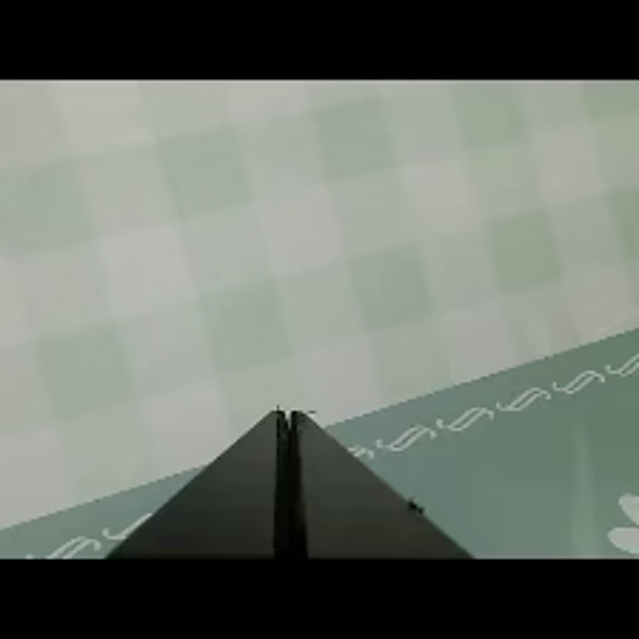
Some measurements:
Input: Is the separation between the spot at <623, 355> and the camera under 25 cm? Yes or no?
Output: No.
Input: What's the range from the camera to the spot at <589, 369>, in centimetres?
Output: Approximately 37.9 cm.
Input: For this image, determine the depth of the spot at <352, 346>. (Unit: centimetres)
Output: Approximately 34.8 cm.
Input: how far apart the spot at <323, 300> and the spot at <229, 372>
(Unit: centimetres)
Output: Approximately 5.9 cm.
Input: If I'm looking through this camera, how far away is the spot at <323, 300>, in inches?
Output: Approximately 13.6 in.
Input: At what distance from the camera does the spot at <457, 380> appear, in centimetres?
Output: Approximately 36.1 cm.
